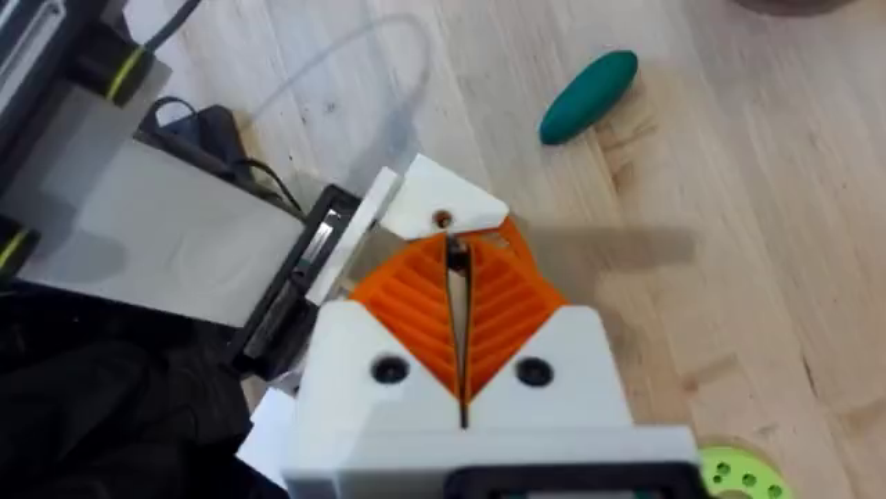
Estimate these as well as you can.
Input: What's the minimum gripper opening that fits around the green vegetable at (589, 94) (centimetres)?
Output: The width across the green vegetable at (589, 94) works out to 3.5 cm.
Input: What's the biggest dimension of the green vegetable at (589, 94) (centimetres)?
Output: The true length of the green vegetable at (589, 94), not its pixel size, is 9.3 cm.
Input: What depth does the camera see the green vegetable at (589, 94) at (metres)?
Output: The distance between the lens and the green vegetable at (589, 94) is 0.379 m.
